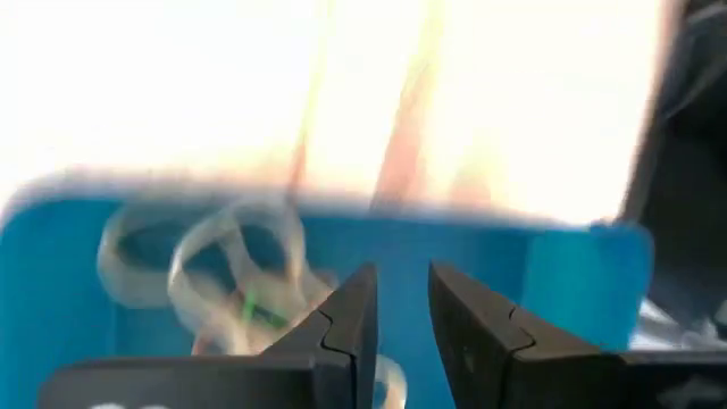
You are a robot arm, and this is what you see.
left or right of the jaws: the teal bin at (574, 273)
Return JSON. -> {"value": "right"}
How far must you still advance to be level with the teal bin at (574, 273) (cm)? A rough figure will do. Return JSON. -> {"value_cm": 9}
